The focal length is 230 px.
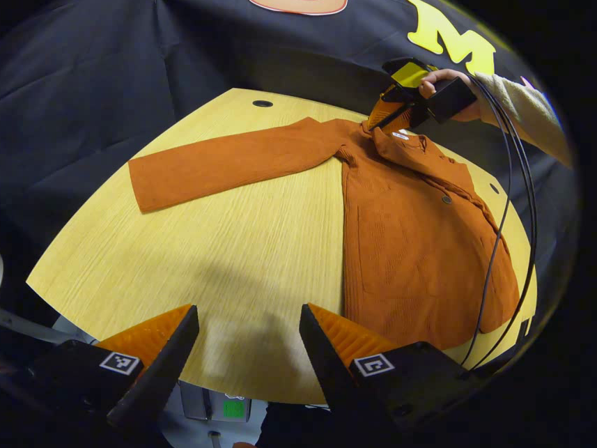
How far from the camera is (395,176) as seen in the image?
378 millimetres

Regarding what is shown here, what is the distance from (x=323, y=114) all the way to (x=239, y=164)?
1.143 feet

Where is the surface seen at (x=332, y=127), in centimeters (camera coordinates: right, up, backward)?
(8.6, 24.4, -45.7)

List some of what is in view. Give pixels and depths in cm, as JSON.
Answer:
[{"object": "garment", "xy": [417, 242], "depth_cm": 28.8}, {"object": "table", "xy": [201, 242], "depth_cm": 21.8}]

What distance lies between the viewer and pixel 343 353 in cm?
9.0

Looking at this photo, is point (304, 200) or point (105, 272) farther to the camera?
point (304, 200)

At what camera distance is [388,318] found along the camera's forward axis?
20.6cm

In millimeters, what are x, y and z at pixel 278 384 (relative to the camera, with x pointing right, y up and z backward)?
(-7, -158, -146)

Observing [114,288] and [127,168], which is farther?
[127,168]

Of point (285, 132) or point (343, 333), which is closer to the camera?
point (343, 333)

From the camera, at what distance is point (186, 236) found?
21.8 centimetres

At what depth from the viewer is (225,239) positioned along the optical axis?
229mm

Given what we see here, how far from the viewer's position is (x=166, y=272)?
0.185 metres

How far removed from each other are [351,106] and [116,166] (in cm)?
76.2

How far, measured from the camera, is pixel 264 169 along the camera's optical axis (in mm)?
314

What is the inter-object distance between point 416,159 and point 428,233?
0.259 metres

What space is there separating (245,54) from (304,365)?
0.753 m

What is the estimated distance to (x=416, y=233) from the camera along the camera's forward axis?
0.980ft
